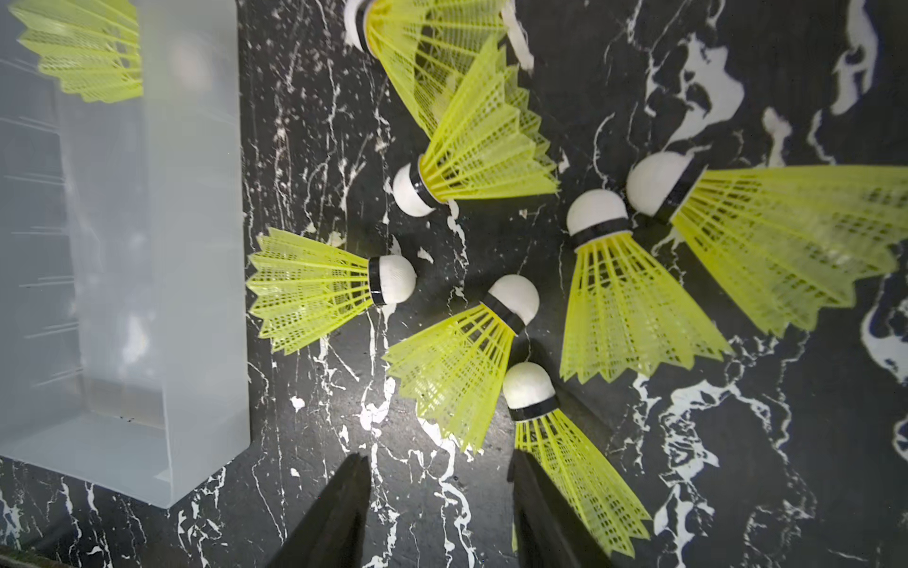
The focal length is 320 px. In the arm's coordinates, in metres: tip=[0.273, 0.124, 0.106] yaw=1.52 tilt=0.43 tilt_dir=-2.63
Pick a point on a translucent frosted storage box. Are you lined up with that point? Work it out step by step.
Translucent frosted storage box: at (124, 389)
Spot straight below the gripper: (475, 381)
Offset right in the image ≈ -0.294 m
Offset up in the image ≈ -0.046 m
Image right, in the arm's axes = (cos(yaw), sin(yaw)) = (cos(1.52), sin(1.52)) = (0.051, 0.999)
Image up, in the arm's axes = (-sin(yaw), cos(yaw)) = (-0.999, 0.051)
Move = offset right · image right + offset up · image up = -0.294 · (0.051, 0.999) + (-0.046) · (-0.999, 0.051) = (0.031, -0.296) m
Goal = tip + move = (0.273, 0.124) + (0.031, -0.296) = (0.304, -0.172) m
Distance to move = √(0.031² + (-0.296)²) = 0.298 m
Lined up (within 0.02 m)? 0.298 ≥ 0.02, so no
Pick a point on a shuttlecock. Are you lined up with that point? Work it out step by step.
Shuttlecock: at (317, 285)
Spot straight below the gripper: (475, 381)
Offset right in the image ≈ -0.081 m
Offset up in the image ≈ 0.044 m
Image right, in the arm's axes = (cos(yaw), sin(yaw)) = (cos(1.52), sin(1.52)) = (0.051, 0.999)
Image up, in the arm's axes = (-sin(yaw), cos(yaw)) = (-0.999, 0.051)
Move = offset right · image right + offset up · image up = -0.081 · (0.051, 0.999) + 0.044 · (-0.999, 0.051) = (-0.048, -0.079) m
Goal = tip + move = (0.273, 0.124) + (-0.048, -0.079) = (0.225, 0.045) m
Distance to move = √((-0.048)² + (-0.079)²) = 0.092 m
Lined up (within 0.02 m)? 0.092 ≥ 0.02, so no
